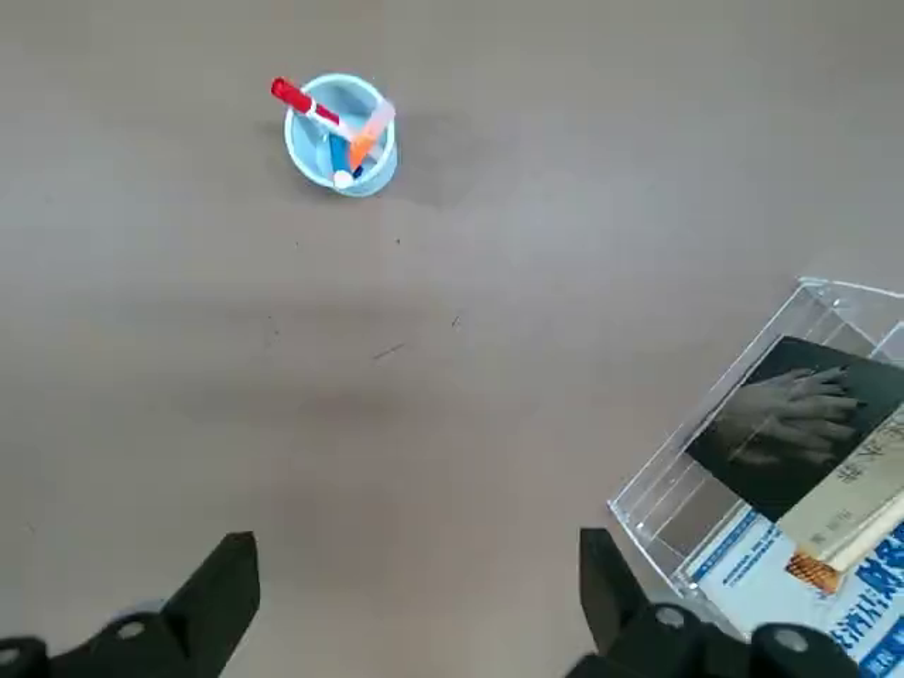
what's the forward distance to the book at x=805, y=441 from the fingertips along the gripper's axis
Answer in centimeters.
30.5 cm
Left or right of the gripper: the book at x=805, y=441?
Right
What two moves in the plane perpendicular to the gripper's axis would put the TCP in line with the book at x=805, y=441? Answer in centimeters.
Right by 30.9 cm, down by 6.7 cm
